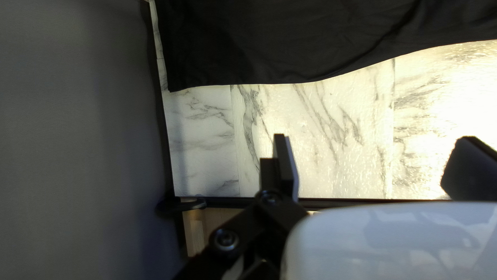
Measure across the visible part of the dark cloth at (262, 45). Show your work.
True size: about 51.3 cm
Edge pixels: (162, 45), (439, 45)
Size in the image = 439 - 162 = 277 px
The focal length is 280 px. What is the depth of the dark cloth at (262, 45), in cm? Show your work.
Distance from the camera = focal length * true size / size in the image = 280 * 51.3 / 277 = 51.9 cm
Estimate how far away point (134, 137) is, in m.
0.560
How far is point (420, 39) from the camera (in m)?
0.471
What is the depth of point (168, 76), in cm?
59.1
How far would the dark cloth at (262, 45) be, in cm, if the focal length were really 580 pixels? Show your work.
Distance from the camera = focal length * true size / size in the image = 580 * 51.3 / 277 = 107.4 cm
